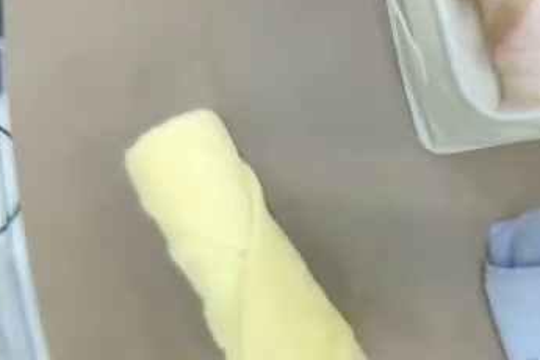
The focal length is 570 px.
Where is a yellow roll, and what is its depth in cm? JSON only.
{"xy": [285, 343], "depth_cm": 37.3}
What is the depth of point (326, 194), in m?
0.45
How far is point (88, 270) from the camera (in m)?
0.43
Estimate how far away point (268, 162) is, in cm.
44.6
